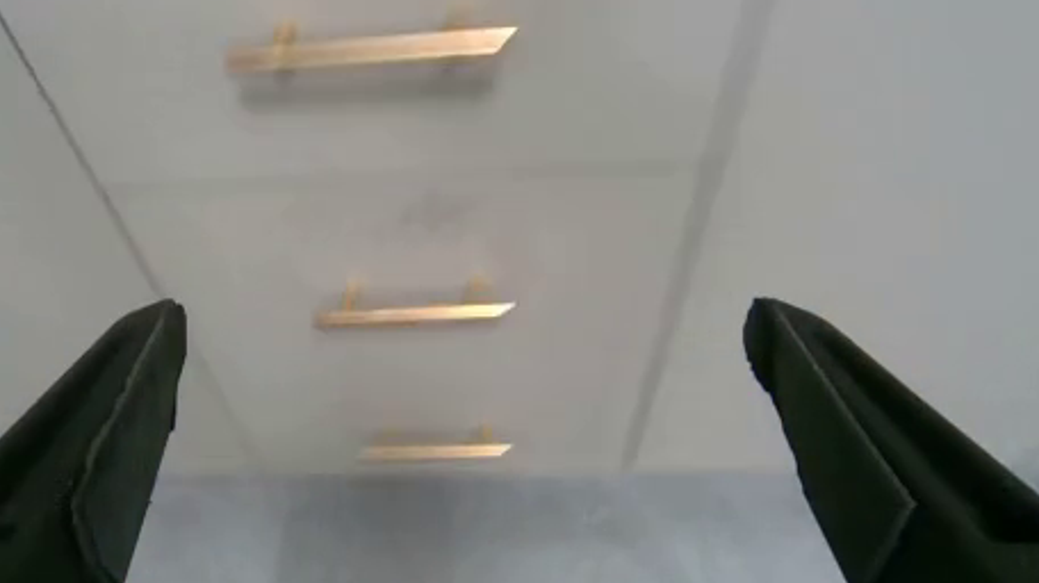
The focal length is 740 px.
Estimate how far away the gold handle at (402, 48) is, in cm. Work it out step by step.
True size ≈ 14.6 cm
Opposite edges: (233, 48), (500, 48)
Size in pixels = 500 - 233 = 267 px
Distance from the camera = focal length * true size / size in pixels = 740 * 14.6 / 267 = 40.5 cm
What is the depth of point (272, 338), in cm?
61.8
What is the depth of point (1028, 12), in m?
0.371
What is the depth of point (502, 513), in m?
0.912
